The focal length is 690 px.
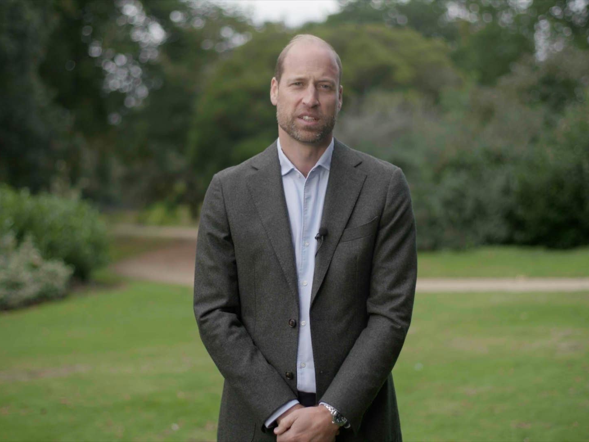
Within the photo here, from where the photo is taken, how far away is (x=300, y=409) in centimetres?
238

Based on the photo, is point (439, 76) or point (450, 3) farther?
point (450, 3)

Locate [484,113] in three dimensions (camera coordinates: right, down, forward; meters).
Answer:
(5.81, -3.26, 20.86)

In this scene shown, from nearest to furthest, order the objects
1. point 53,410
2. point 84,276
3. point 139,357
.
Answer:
point 53,410 < point 139,357 < point 84,276

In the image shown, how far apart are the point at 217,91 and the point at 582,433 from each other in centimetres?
2163

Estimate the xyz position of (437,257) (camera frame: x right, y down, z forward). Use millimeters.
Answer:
(3558, 911, 17031)

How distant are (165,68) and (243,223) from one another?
27523 millimetres

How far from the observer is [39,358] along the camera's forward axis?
8.21 m

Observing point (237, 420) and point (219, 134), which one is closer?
point (237, 420)

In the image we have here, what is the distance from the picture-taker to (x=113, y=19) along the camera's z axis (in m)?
24.7

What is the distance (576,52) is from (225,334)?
67.3ft

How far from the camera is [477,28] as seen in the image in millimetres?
34626

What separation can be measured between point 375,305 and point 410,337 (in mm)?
6402

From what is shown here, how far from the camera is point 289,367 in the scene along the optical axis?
2.44 meters

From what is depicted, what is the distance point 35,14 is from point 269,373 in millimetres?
17354

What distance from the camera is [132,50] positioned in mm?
25036

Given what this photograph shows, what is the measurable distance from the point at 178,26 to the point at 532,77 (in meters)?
13.3

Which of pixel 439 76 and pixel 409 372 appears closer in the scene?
pixel 409 372

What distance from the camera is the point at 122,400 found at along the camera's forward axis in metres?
6.21

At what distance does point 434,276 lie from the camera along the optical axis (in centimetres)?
1424

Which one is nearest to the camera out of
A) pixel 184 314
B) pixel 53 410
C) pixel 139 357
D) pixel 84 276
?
pixel 53 410

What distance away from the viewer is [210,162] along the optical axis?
2542cm

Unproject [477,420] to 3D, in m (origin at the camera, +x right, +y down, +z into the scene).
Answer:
(1.42, 1.55, 5.33)
